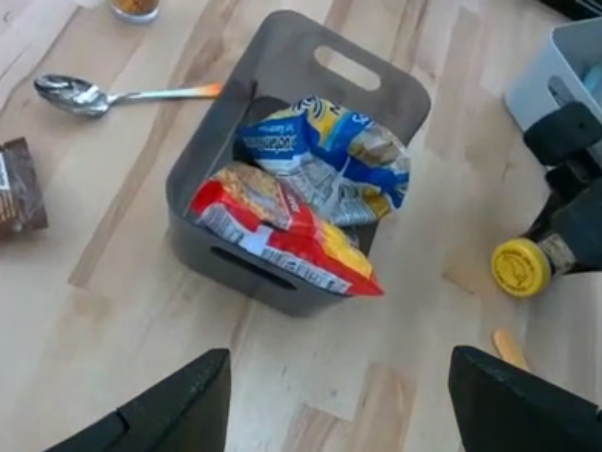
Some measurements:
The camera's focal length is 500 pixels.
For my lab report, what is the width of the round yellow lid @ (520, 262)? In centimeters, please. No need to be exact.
Roughly 4 centimeters.
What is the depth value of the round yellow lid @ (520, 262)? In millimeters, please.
Somewhere near 409 millimeters.
